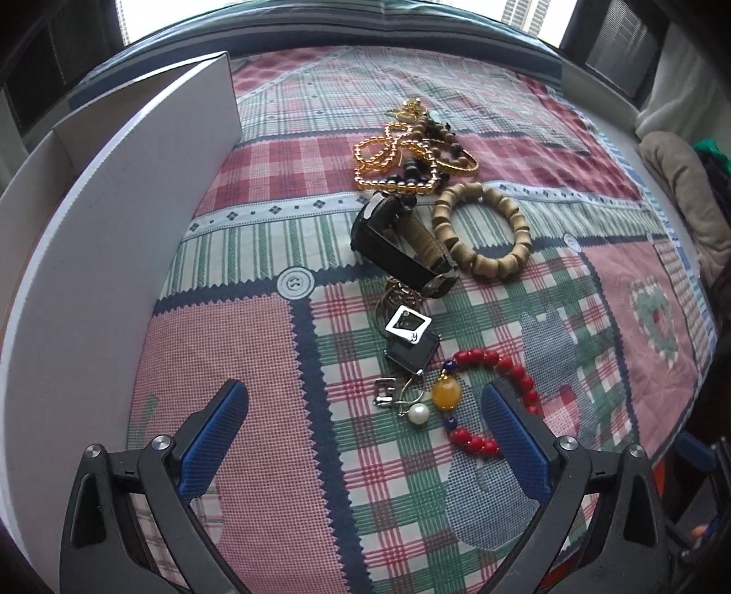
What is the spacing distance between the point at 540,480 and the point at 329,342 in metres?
0.127

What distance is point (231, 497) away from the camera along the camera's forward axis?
113 mm

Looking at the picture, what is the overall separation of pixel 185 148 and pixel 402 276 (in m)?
0.177

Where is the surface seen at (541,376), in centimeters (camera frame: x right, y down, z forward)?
(11.8, 4.8, 15.6)

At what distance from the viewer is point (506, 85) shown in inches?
15.65

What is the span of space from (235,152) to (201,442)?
254mm

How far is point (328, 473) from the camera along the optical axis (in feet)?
0.418

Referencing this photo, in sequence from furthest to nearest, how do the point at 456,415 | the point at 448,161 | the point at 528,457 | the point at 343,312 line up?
the point at 448,161 → the point at 343,312 → the point at 456,415 → the point at 528,457

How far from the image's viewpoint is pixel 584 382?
15.5cm

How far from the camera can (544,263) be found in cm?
19.3

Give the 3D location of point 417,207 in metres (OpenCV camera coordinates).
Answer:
(0.042, -0.074, 0.208)

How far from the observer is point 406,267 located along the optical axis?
0.156 m

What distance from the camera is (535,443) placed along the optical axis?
6.7cm

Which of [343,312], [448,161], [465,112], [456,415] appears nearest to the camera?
[456,415]

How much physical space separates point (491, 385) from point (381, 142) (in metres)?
0.225

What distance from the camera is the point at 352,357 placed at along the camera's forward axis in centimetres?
15.7

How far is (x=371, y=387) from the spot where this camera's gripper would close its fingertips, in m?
0.024

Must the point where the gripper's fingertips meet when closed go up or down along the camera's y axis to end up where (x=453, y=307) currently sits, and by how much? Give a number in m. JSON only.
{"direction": "up", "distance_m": 0.032}

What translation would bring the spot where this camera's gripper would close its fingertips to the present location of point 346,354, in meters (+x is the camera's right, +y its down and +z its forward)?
(-0.009, -0.006, 0.027)

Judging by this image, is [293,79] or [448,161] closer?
[448,161]

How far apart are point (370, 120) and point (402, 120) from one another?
36 mm

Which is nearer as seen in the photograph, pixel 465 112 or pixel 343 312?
pixel 343 312

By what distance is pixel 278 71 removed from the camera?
318 mm

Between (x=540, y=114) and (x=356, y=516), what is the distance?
2.026 ft

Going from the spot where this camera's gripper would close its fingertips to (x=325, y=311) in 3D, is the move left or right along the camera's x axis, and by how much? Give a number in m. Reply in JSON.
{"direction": "left", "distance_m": 0.022}

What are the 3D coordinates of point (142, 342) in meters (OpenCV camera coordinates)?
(-0.142, 0.025, 0.139)

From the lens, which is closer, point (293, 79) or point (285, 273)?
point (285, 273)
